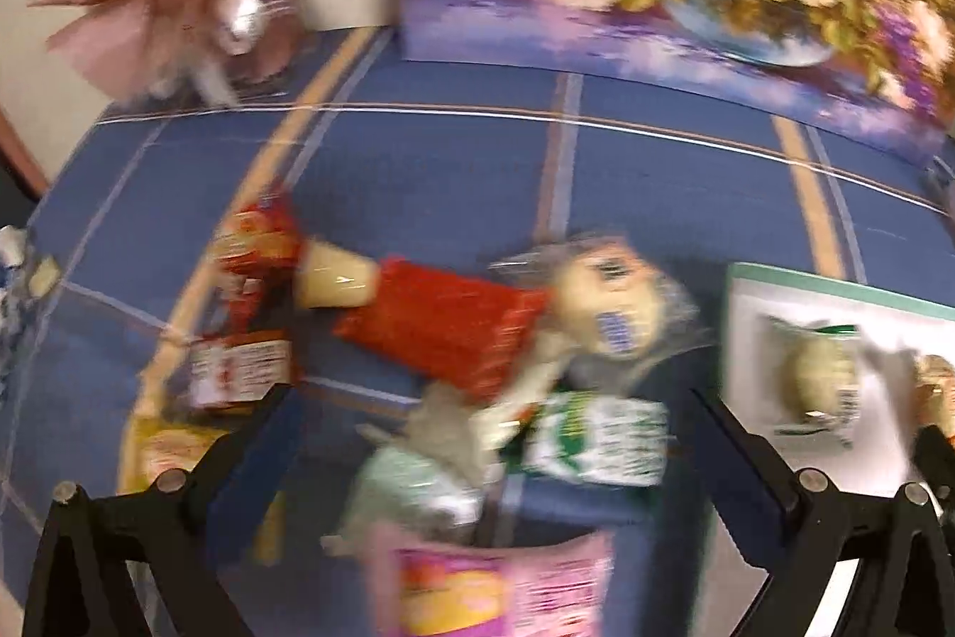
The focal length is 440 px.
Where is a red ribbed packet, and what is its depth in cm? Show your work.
Pixel: (445, 329)
Opposite edges: (414, 371), (461, 275)
Span in the image = √((461 - 414)² + (371 - 275)²) = 107 px
Physical span ≈ 5.4 cm
Distance = focal length · physical span / span in the image = 440 · 5.4 / 107 = 22.2 cm
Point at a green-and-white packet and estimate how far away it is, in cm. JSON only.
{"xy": [597, 439], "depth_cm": 17.8}
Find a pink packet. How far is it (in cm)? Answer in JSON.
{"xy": [501, 603], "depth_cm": 12.3}
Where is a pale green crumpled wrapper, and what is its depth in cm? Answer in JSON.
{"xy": [413, 486], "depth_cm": 16.9}
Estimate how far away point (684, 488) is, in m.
0.18
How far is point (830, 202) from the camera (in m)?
0.27
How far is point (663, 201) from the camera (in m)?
0.28
